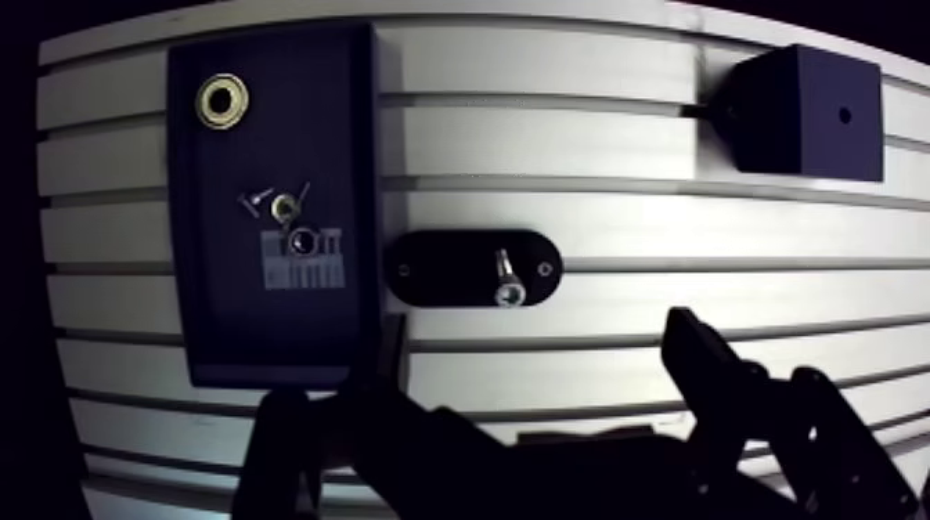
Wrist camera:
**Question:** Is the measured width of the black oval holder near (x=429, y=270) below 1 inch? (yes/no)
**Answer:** no

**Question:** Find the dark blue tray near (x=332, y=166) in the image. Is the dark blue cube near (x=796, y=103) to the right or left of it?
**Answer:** right

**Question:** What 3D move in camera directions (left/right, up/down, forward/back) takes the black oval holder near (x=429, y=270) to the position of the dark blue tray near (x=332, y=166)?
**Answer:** 2.2 inches to the left; 2.4 inches up; 0.1 inches back

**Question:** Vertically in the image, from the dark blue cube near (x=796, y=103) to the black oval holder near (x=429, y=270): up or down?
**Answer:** down

